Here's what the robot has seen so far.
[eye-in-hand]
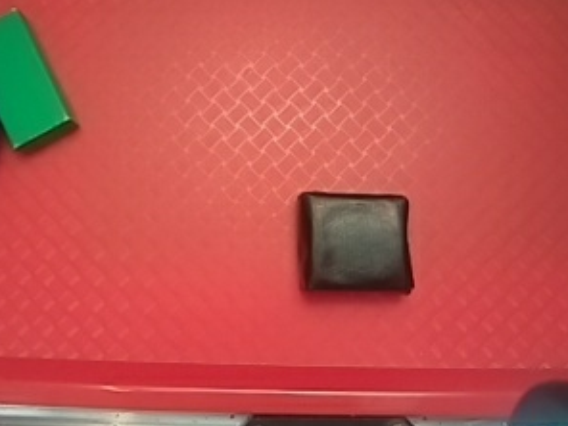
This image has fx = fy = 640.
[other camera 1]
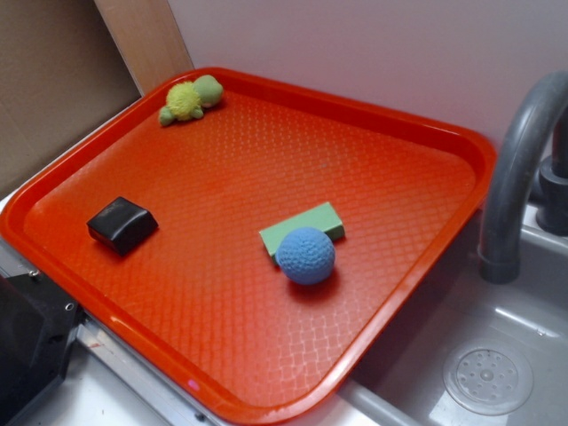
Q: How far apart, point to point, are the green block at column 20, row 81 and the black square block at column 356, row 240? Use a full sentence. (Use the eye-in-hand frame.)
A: The distance from the green block at column 20, row 81 to the black square block at column 356, row 240 is 0.175 metres.
